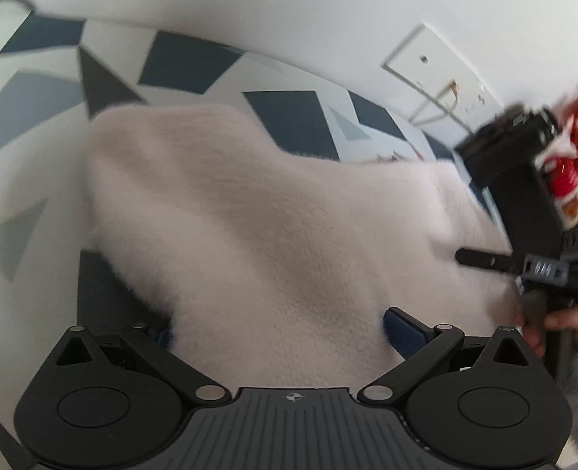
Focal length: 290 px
Could you work out the distance between pixel column 315, row 306 and the fluffy pale pink sweater at column 276, row 225? Tell me briefly.
Answer:
Estimated: 1.7 inches.
Check: pixel column 392, row 119 nearer than 30 inches to camera?
Answer:
Yes
I need to know which is nearer the camera, pixel column 360, row 18 or the fluffy pale pink sweater at column 276, row 225. Tell me briefly.
Answer:
It's the fluffy pale pink sweater at column 276, row 225.
Along the viewing direction, how far away is pixel column 315, row 306? Tell me briefly.
Answer:
5.3 inches from the camera.
How far is pixel column 324, row 36 from where the picture was taken? Tell me briefly.
Answer:
11.7 inches or so.
